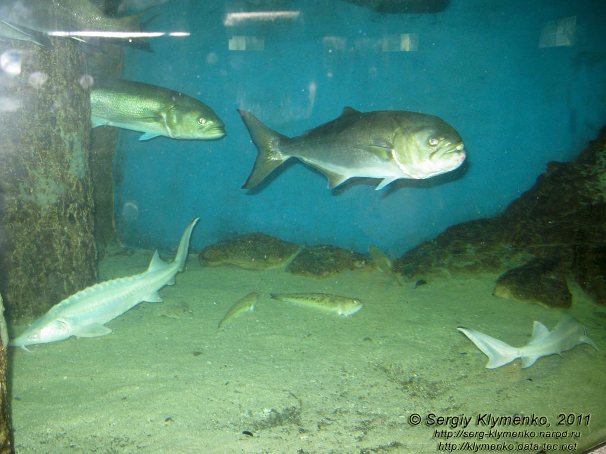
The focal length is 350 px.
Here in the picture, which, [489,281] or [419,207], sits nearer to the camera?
[489,281]

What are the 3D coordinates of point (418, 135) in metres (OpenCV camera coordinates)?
(1.11, -0.88, 3.36)

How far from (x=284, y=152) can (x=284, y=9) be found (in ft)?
13.6

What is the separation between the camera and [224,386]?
2.98 m

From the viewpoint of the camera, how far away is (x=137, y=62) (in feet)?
24.0

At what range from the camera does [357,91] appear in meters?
6.66

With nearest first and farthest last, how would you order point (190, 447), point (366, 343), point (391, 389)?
point (190, 447) < point (391, 389) < point (366, 343)

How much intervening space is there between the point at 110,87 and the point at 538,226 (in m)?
7.03

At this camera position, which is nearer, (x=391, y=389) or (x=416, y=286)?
(x=391, y=389)

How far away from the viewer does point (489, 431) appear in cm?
238

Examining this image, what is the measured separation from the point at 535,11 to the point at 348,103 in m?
3.57

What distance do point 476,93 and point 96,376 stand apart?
7121mm

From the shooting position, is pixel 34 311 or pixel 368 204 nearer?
pixel 34 311

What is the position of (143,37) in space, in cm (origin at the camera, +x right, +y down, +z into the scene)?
(-234, -279, 512)

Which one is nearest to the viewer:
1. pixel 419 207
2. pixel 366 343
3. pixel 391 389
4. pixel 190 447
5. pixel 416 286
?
pixel 190 447

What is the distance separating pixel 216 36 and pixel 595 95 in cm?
716

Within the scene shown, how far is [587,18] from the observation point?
6.10 metres

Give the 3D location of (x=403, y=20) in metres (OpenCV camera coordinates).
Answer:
(1.84, -3.80, 6.40)

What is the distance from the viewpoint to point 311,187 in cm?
708

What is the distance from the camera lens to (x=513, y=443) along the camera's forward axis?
7.38 ft

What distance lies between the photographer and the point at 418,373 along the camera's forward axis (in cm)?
323

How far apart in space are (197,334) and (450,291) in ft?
12.1

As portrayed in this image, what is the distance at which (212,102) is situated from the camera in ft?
23.3
